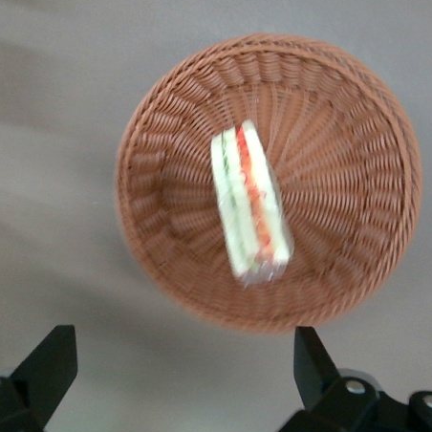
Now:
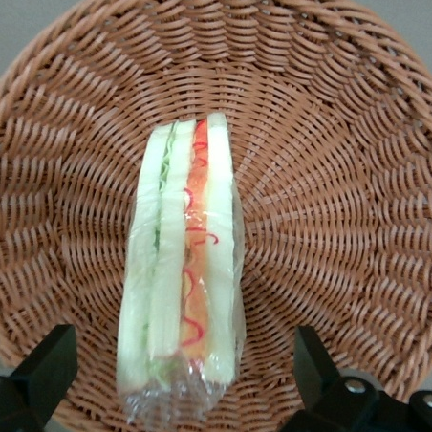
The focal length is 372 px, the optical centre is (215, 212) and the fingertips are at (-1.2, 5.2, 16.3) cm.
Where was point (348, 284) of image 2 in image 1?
[353, 202]
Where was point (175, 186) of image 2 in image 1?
[235, 171]
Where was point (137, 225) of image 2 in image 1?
[221, 198]
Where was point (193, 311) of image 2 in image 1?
[262, 231]
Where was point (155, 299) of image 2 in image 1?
[242, 230]
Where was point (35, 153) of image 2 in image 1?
[147, 171]
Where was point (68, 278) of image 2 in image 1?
[181, 240]
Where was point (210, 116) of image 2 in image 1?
[243, 123]
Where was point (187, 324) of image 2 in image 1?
[261, 238]
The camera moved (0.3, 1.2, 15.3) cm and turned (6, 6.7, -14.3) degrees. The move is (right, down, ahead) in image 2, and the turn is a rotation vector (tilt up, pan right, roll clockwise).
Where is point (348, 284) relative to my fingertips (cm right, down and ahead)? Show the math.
Match in image 1: (353, 202)
Lens distortion: small
Without the rotation = (353, 202) rotated by (-6, -6.7, 14.3) degrees = (300, 269)
Disparity in x = 300 − 348 = -48 px
Pixels from centre = 300 − 215 = 85 px
Depth = (focal length × move right − pixels from centre × move ahead) ÷ disparity = (372 × 0.3 − 85 × 15.3) ÷ (-48) = (111.6 − 1300.5) ÷ (-48) = -1188.9 ÷ (-48) = 24.8 cm
Right of the camera = (x − centre x) × depth ÷ focal length = (348 − 215) × 24.8 ÷ 372 = 8.9 cm
Down from the camera = (y − centre y) × depth ÷ focal length = (284 − 212) × 24.8 ÷ 372 = 4.8 cm
Offset = (right, down, depth) − fingertips = (8.9, 4.8, 24.8) − (-1.2, 5.2, 16.3) = (10.1, -0.4, 8.5) cm
Between the fingers? no
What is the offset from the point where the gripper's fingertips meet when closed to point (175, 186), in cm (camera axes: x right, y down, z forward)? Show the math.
Match in image 1: (235, 171)
Lens distortion: small
Without the rotation = (235, 171) rotated by (-6, -6.7, 14.3) degrees = (196, 211)
Disparity in y = 211 − 186 = 25 px
Pixels from centre = 211 − 212 = -1 px
Depth = (focal length × move down − pixels from centre × move ahead) ÷ disparity = (372 × 1.2 − (-1) × 15.3) ÷ 25 = (446.4 − (-15.3)) ÷ 25 = 461.7 ÷ 25 = 18.5 cm
Right of the camera = (x − centre x) × depth ÷ focal length = (175 − 215) × 18.5 ÷ 372 = -2.0 cm
Down from the camera = (y − centre y) × depth ÷ focal length = (186 − 212) × 18.5 ÷ 372 = -1.3 cm
Offset = (right, down, depth) − fingertips = (-2.0, -1.3, 18.5) − (-1.2, 5.2, 16.3) = (-0.8, -6.5, 2.2) cm
Between the fingers? no
